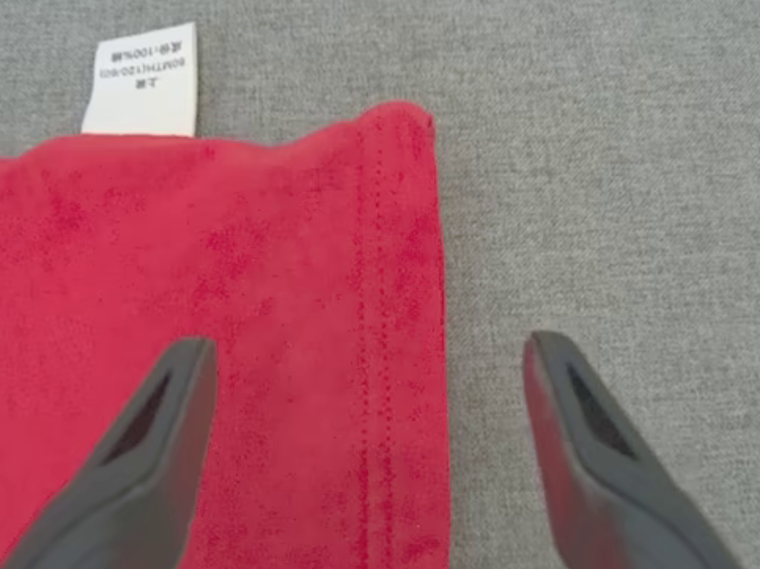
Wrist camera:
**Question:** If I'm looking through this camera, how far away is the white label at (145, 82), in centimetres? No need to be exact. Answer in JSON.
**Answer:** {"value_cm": 19}

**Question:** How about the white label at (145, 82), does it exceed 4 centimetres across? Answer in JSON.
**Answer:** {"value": false}

